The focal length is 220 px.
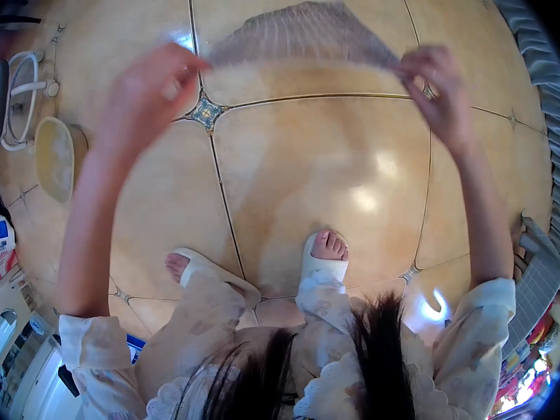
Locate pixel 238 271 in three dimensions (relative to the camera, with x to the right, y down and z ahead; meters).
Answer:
(-0.109, 0.161, 0.543)

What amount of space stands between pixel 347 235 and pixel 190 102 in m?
0.469

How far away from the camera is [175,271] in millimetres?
491

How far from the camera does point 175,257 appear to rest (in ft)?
1.588

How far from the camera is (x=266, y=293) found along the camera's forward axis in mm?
572

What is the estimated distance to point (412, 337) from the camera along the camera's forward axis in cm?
18.0

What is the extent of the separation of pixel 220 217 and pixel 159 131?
32.5cm

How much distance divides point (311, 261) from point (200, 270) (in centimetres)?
25.7

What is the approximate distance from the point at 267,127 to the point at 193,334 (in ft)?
1.271

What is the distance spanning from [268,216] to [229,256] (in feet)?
0.489

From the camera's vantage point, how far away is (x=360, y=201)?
1.582 ft

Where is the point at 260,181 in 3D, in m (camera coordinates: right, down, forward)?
(-0.040, -0.061, 0.453)

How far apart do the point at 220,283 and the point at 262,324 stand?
10.60 inches

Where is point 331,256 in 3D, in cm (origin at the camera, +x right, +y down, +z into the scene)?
(11.9, 10.5, 48.0)

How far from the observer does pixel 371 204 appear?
1.593ft

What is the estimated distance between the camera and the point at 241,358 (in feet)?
0.569

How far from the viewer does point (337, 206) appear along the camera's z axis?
48.6 cm

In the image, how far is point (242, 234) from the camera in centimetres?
50.4
